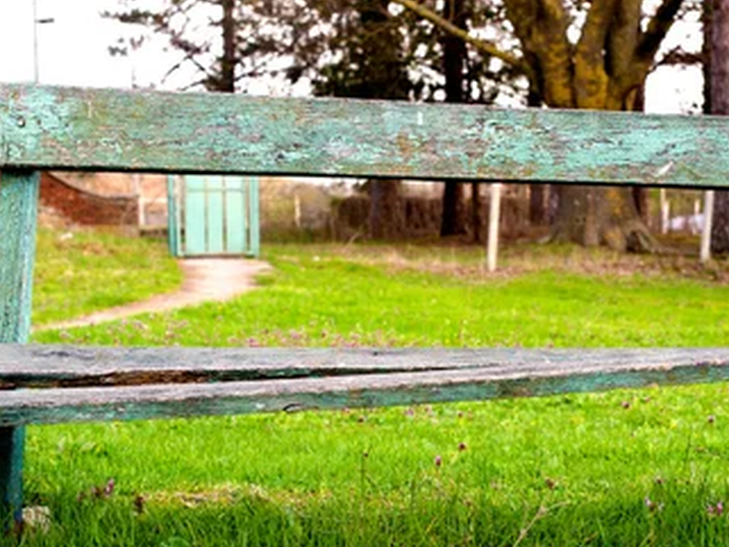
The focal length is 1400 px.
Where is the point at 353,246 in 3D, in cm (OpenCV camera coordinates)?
(-20, -49, 2551)

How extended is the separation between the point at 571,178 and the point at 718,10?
21.0 m

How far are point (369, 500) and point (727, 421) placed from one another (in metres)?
3.40

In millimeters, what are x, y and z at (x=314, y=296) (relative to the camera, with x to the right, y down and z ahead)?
(-518, 237, 14636)

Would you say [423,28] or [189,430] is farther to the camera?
[423,28]

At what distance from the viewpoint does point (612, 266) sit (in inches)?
768

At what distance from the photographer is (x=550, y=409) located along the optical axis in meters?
7.66

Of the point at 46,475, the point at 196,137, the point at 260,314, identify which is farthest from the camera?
the point at 260,314

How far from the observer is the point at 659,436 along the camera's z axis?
647 centimetres

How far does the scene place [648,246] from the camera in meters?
22.0

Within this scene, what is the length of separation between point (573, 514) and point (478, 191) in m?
28.0

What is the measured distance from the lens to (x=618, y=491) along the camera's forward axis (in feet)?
15.1

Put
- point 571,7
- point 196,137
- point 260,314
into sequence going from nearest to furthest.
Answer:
point 196,137 < point 260,314 < point 571,7

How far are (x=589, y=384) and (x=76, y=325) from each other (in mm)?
8581

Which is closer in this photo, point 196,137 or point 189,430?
point 196,137

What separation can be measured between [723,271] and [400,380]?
17.1 meters

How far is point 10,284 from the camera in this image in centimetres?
388

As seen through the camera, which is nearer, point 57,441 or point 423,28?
point 57,441

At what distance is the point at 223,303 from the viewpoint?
539 inches

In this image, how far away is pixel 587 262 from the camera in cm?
1981

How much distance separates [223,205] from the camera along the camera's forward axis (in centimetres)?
2352

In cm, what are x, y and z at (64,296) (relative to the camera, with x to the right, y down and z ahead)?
(-304, 23, 1435)

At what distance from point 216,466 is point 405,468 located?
72cm
